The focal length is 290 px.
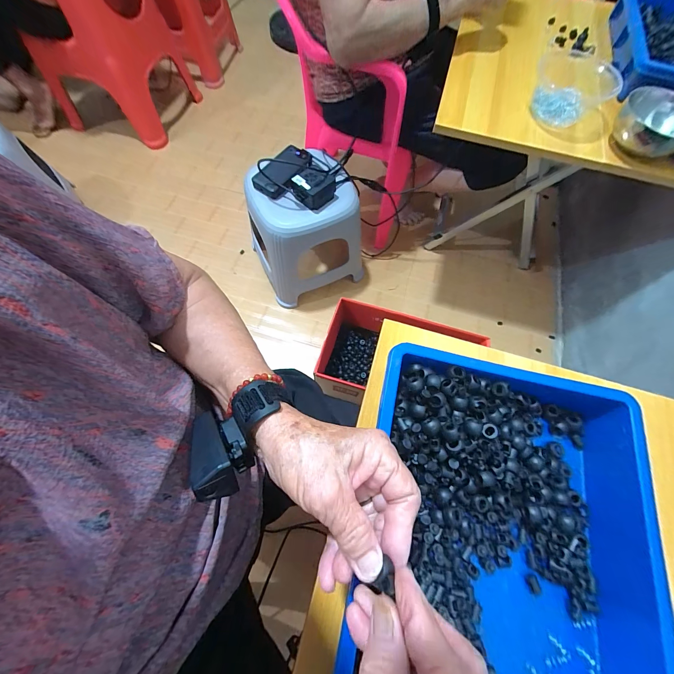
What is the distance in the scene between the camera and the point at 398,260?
1.03 meters

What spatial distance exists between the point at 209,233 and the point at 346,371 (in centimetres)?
75.6

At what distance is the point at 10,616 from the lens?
0.533 ft

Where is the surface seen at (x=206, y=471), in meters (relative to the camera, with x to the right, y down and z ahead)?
(-0.094, 0.096, 0.207)

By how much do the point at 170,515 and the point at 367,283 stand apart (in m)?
0.85

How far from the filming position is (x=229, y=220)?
109.5 cm

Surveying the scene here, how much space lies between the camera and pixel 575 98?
1.702 feet

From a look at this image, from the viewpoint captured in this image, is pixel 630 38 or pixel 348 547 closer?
pixel 348 547

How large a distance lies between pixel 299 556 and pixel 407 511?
0.66m

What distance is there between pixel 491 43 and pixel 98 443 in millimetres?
968

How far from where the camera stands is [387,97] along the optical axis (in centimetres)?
64.2

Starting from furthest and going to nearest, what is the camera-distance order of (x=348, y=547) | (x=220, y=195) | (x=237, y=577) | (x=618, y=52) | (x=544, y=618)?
1. (x=220, y=195)
2. (x=618, y=52)
3. (x=237, y=577)
4. (x=544, y=618)
5. (x=348, y=547)

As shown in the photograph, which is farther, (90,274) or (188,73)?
(188,73)

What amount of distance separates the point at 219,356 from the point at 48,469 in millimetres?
129

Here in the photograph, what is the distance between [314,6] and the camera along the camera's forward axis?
21.96 inches

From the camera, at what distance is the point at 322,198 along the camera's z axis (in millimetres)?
688

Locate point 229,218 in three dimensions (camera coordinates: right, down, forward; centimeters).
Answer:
(-40.7, -45.1, 109.6)

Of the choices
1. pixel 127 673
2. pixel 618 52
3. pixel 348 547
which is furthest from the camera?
pixel 618 52

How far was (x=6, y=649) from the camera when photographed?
160 millimetres

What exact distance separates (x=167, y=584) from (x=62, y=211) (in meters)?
0.30

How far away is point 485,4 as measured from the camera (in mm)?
520

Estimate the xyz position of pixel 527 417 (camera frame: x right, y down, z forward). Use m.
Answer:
(0.208, 0.088, 0.314)
